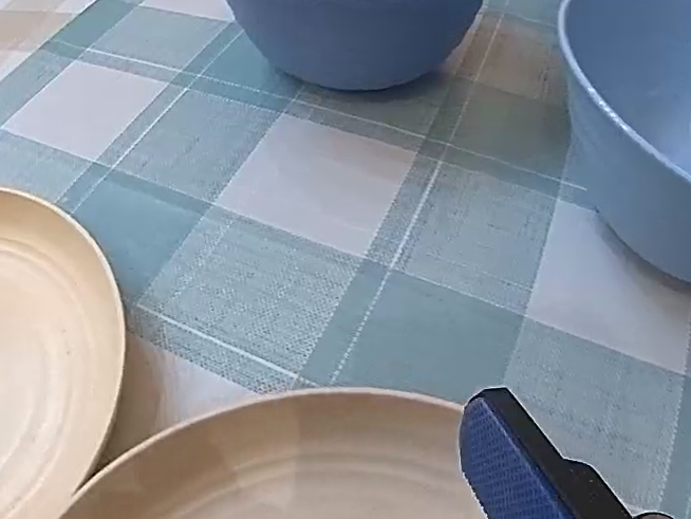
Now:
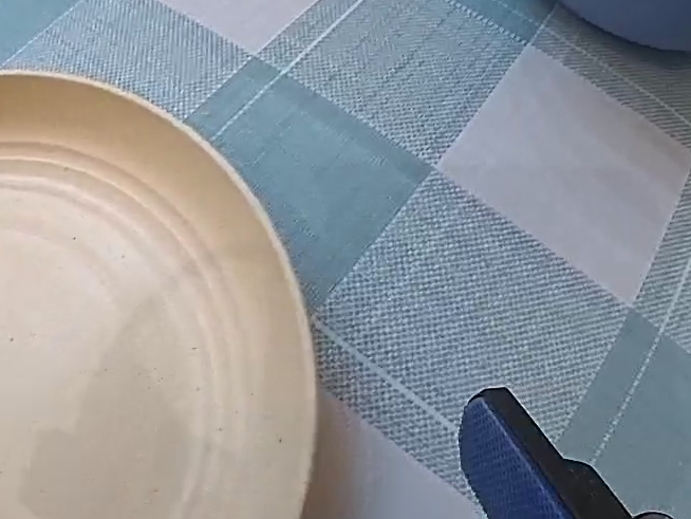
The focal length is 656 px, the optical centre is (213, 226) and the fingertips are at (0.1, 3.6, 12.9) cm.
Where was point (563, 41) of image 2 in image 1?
[309, 105]
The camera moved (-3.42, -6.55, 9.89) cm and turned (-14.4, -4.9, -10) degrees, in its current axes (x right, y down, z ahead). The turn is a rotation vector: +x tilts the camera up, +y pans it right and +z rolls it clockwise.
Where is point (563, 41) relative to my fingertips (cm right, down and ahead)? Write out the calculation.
Match in image 1: (309, 105)
Lens distortion: too large to triangulate
Estimated depth ≈ 21.3 cm
Right of the camera ≈ 13.1 cm
Down from the camera ≈ -6.9 cm
From the fingertips = (right, down, depth) − fingertips = (13.1, -6.9, 21.3) − (0.1, 3.6, 12.9) = (13.0, -10.5, 8.4) cm
Between the fingers? no
